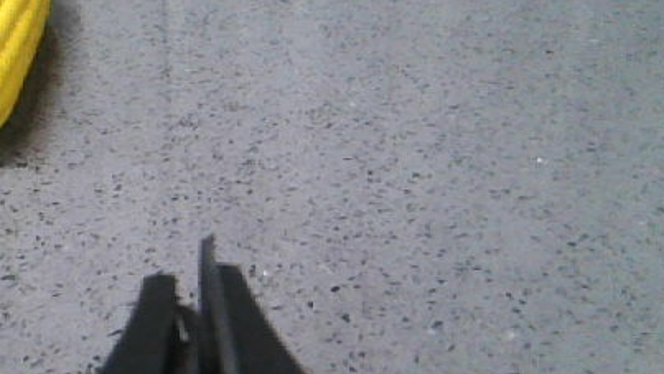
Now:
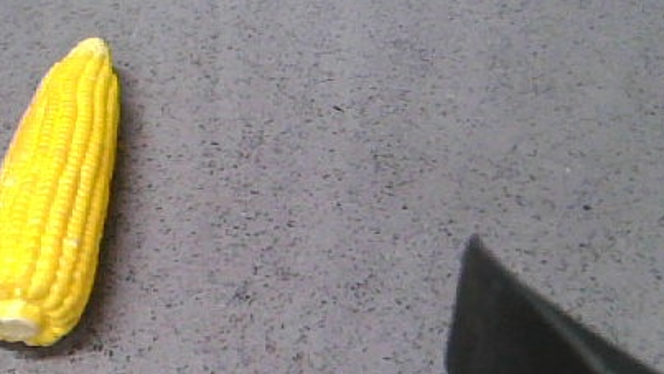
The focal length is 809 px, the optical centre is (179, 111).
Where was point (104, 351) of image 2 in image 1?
[29, 167]
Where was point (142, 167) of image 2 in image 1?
[78, 43]
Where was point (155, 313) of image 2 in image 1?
[89, 139]
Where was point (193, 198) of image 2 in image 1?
[133, 61]
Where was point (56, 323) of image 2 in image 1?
out of view
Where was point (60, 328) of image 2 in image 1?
out of view
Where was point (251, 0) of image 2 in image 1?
out of view
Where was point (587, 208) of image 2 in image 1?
[549, 52]
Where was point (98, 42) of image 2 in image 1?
out of view
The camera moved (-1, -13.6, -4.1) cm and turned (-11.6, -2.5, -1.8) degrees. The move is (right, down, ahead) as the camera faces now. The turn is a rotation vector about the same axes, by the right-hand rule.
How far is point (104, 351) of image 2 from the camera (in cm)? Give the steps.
In image 1: (29, 167)
Lens distortion: small
With the camera's turn undone = (29, 167) rotated by (11.6, 2.5, 1.8) degrees = (65, -2)
Disparity in y = -2 - 351 = -353 px
Pixels from centre = -2 - 111 = -113 px
Depth = (focal length * move down - pixels from centre * move ahead) / disparity = (809 * (-13.6) - (-113) * (-4.1)) / (-353) = (-11002.4 - 463.3) / (-353) = -11465.7 / (-353) = 32.5 cm
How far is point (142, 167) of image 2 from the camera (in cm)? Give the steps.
In image 1: (78, 43)
Lens distortion: small
With the camera's turn undone = (78, 43) rotated by (11.6, 2.5, 1.8) degrees = (115, -129)
Disparity in y = -129 - 167 = -296 px
Pixels from centre = -129 - 111 = -240 px
Depth = (focal length * move down - pixels from centre * move ahead) / disparity = (809 * (-13.6) - (-240) * (-4.1)) / (-296) = (-11002.4 - 984) / (-296) = -11986.4 / (-296) = 40.5 cm
